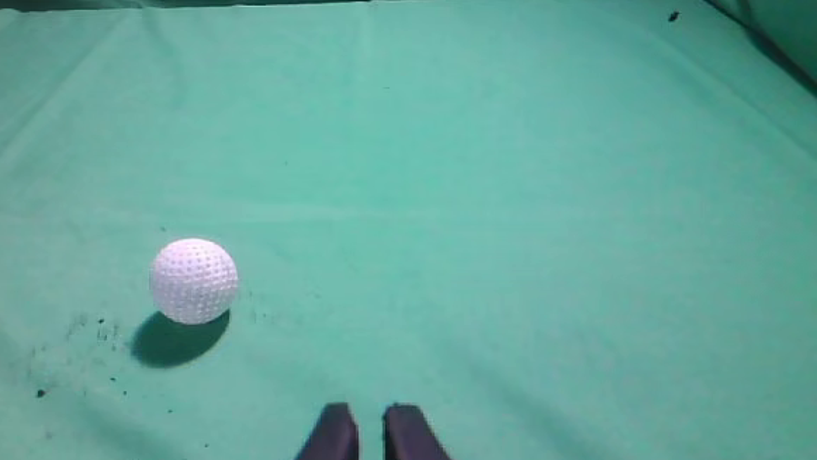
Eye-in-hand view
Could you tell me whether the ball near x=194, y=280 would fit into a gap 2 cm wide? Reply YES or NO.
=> NO
